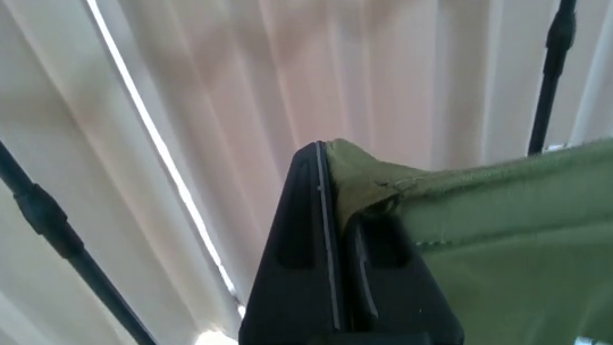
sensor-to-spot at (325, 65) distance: 66.5 cm.
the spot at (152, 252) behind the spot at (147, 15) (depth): 23.7 cm.
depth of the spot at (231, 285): 86.0 cm.
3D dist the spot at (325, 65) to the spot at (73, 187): 49.0 cm.
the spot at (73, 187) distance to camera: 62.1 cm.
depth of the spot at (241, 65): 60.8 cm.
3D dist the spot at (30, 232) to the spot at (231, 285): 41.7 cm.
